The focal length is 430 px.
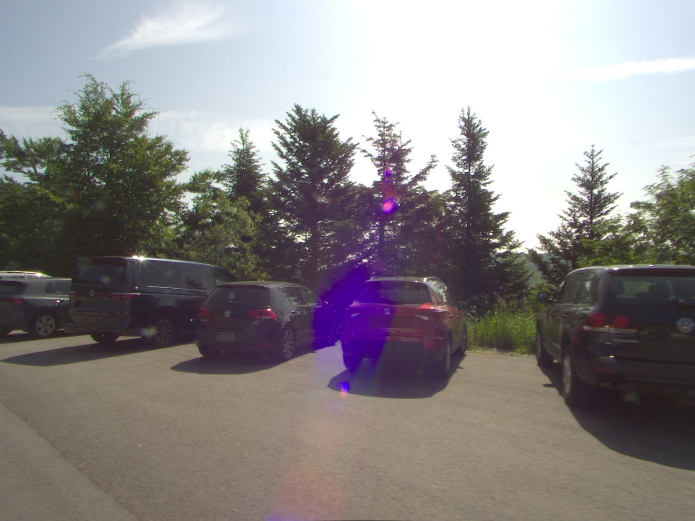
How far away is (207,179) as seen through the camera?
2137 cm

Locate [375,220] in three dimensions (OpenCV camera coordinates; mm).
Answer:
(1249, -1658, 18393)

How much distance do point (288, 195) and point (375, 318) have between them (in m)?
10.5

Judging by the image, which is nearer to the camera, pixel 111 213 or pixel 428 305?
pixel 428 305

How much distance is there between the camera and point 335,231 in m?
14.8

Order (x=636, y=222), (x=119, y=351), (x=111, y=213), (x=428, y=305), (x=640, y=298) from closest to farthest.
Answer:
1. (x=640, y=298)
2. (x=428, y=305)
3. (x=119, y=351)
4. (x=636, y=222)
5. (x=111, y=213)

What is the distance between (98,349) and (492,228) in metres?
14.4

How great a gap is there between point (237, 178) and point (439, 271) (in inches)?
457

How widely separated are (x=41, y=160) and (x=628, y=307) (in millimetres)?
29449

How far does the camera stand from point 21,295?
10.2 metres

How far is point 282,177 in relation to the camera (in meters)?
15.6

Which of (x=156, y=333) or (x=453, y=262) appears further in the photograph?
(x=453, y=262)

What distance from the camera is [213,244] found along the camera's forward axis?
19.4 m

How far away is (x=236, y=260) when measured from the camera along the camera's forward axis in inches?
690

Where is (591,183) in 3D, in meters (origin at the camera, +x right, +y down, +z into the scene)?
(9.94, -3.00, 17.03)

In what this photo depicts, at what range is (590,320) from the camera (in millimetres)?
4788

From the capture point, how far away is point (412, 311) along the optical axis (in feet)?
20.4

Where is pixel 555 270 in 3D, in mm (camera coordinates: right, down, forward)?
(8728, 389, 17533)

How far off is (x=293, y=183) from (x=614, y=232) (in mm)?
10811

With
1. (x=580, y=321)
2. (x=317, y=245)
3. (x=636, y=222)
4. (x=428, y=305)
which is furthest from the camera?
(x=317, y=245)

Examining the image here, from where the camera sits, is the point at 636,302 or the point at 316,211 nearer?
the point at 636,302

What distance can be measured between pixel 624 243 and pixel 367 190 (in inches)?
382

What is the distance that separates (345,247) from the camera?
15.0 metres
